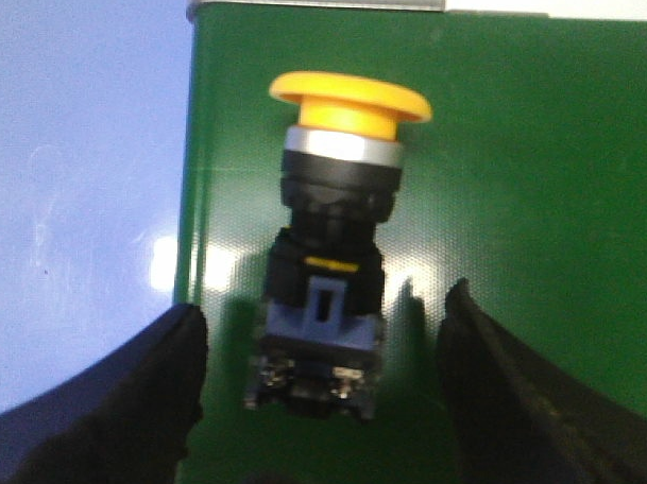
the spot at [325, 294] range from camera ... 11.7 cm
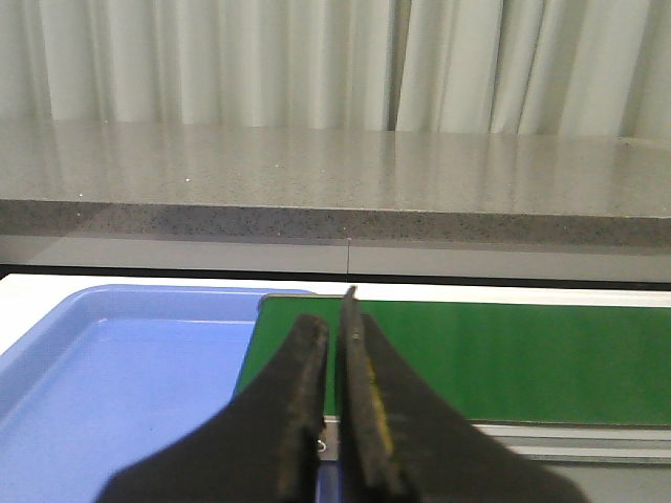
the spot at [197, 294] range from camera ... 54.0 cm
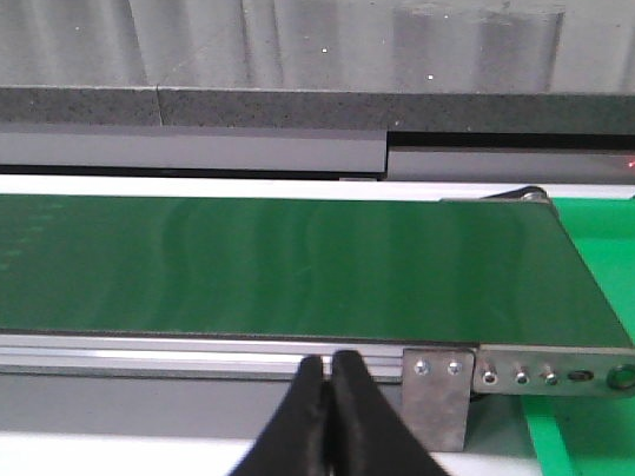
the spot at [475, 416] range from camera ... 32.6 cm
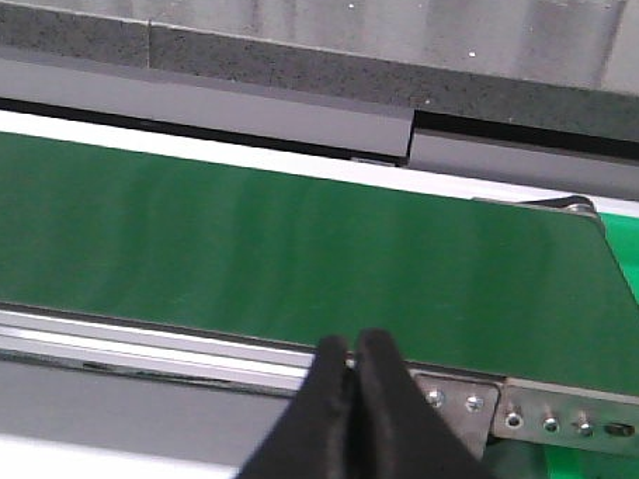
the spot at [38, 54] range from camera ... 59.0 cm
